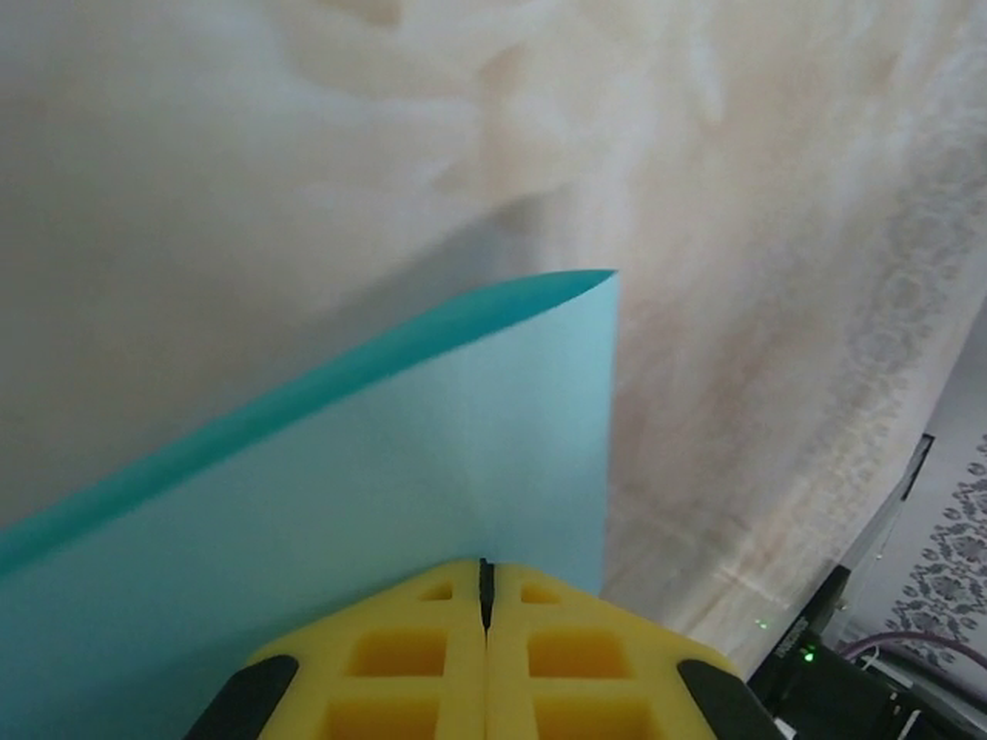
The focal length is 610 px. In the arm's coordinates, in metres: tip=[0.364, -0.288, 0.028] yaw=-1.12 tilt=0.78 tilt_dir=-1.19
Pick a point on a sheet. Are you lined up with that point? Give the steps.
Sheet: pixel (464, 447)
Spot straight below the gripper: (440, 556)
Gap right in the image ≈ -0.001 m
Gap up in the image ≈ 0.027 m
Image right, in the arm's axes = (cos(yaw), sin(yaw)) = (cos(-1.12), sin(-1.12)) = (0.436, -0.900)
Image up, in the arm's axes = (-sin(yaw), cos(yaw)) = (0.900, 0.436)
Move = gap right × image right + gap up × image up = -0.001 × (0.436, -0.900) + 0.027 × (0.900, 0.436) = (0.024, 0.013) m
Goal = tip + move = (0.364, -0.288) + (0.024, 0.013) = (0.388, -0.275) m
Length of the move = √(0.024² + 0.013²) = 0.027 m
Lined up (within 0.02 m)? 0.027 ≥ 0.02, so no
